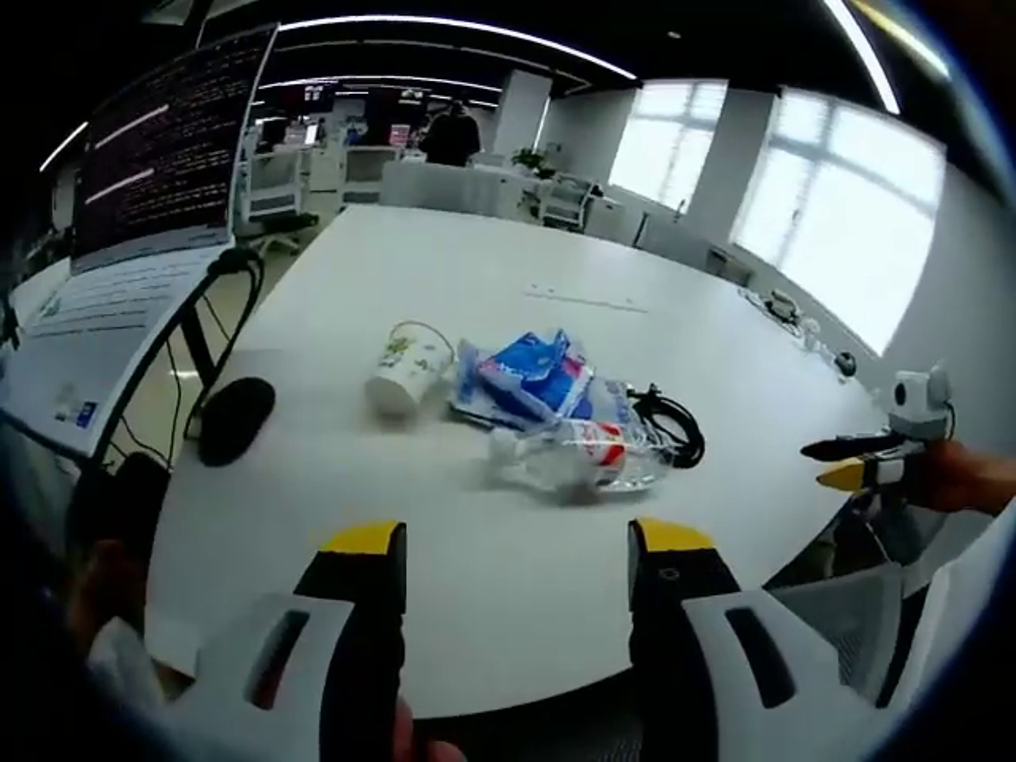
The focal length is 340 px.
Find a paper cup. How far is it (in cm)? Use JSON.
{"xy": [418, 356], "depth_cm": 29.7}
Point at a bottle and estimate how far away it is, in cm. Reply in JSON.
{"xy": [573, 453], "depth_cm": 26.5}
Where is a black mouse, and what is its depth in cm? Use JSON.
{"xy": [238, 408], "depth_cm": 22.8}
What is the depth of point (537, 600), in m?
0.203
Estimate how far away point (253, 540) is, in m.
0.170
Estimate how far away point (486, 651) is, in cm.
16.6
